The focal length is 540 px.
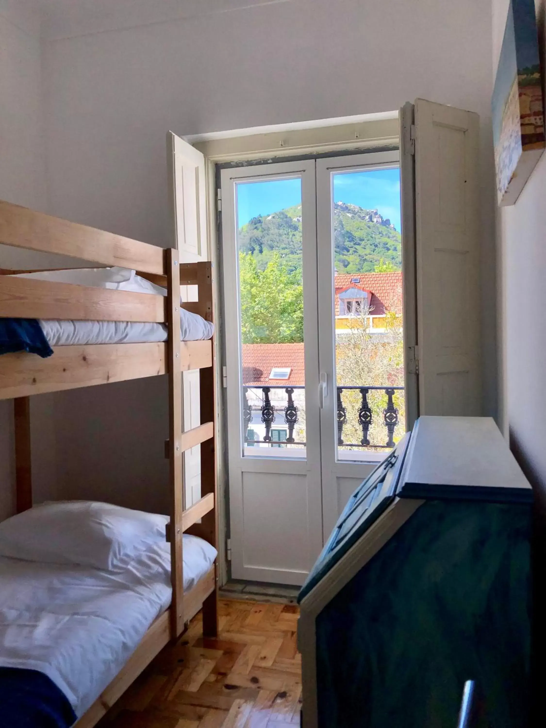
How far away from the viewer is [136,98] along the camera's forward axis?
2904 mm

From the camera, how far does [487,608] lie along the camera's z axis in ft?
2.92

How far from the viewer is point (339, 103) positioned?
8.51ft

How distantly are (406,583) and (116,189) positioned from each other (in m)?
2.67

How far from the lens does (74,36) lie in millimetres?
2969

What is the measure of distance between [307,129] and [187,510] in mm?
1939

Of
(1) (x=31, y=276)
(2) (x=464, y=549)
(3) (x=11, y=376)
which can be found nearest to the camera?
(2) (x=464, y=549)

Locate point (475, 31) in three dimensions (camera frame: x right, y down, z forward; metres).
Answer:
(0.90, -1.47, 2.40)

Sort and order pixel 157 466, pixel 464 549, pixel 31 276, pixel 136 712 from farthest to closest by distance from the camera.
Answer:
pixel 157 466
pixel 31 276
pixel 136 712
pixel 464 549

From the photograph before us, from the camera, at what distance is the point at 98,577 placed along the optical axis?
1952 millimetres

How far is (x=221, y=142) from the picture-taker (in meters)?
2.90

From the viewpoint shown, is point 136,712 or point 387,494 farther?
point 136,712

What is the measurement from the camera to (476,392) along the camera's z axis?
231cm

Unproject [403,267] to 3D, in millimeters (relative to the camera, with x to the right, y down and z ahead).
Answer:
(513, -380, 2131)

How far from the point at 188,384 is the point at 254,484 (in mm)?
695

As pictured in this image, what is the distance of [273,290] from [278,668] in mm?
1798

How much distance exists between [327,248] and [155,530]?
1.60 m

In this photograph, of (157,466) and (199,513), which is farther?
(157,466)

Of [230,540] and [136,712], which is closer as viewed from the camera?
[136,712]

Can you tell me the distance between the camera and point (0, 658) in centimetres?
143

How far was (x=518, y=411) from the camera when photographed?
152 cm

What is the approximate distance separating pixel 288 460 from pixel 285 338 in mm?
660

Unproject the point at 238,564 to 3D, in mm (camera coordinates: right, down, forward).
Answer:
(-190, 1120, 3035)
